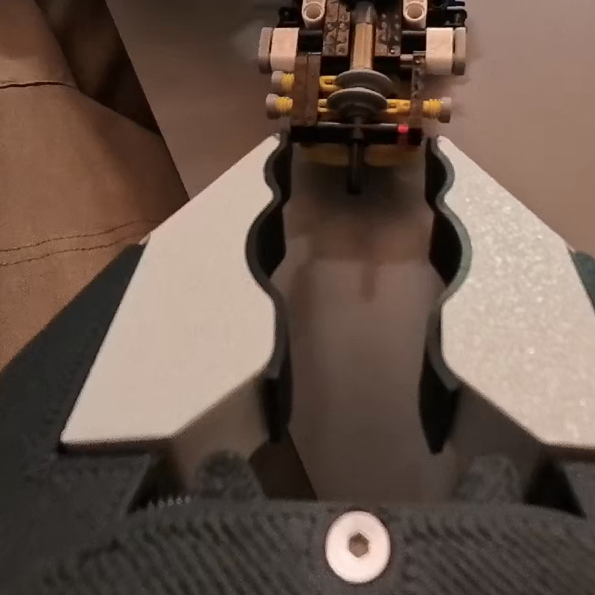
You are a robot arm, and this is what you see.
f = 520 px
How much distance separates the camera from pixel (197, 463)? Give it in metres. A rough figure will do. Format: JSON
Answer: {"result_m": 0.07}
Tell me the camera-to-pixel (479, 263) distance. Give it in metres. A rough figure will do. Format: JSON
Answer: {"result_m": 0.09}
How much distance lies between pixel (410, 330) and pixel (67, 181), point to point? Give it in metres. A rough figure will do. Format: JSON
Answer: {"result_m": 0.16}
